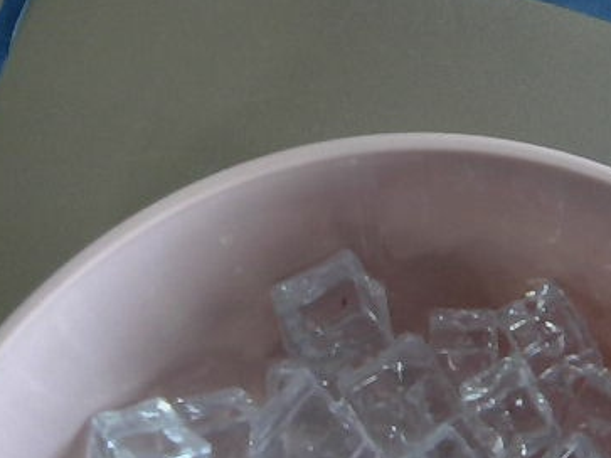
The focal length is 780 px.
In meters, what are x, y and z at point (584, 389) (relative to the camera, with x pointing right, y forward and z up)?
(0.071, 0.196, -0.041)

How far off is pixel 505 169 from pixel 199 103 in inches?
5.09

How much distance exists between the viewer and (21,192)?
0.257m

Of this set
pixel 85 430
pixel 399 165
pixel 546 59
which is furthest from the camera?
pixel 546 59

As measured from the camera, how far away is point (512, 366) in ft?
0.644

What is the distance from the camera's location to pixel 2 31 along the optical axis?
10.40 inches

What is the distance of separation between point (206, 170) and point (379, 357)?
90 millimetres

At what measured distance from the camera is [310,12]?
0.255 metres

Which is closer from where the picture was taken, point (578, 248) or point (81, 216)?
point (578, 248)

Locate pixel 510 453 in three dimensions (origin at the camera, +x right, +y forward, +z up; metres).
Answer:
(0.050, 0.191, -0.055)

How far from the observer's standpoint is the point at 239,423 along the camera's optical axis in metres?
0.200

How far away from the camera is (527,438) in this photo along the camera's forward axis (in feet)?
0.630

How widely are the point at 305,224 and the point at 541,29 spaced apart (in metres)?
0.122

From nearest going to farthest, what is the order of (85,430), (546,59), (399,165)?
(399,165), (85,430), (546,59)

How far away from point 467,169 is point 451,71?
10.1 centimetres

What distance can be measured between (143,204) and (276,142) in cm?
4.6

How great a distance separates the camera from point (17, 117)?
0.260m

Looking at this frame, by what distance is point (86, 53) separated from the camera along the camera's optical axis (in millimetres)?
260

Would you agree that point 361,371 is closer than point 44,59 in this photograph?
Yes

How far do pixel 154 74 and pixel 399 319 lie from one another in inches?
4.58

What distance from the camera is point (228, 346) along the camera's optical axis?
0.208 meters

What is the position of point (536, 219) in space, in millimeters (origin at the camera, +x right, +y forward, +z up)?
(50, 167, 2)

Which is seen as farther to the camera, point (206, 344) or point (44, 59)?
point (44, 59)
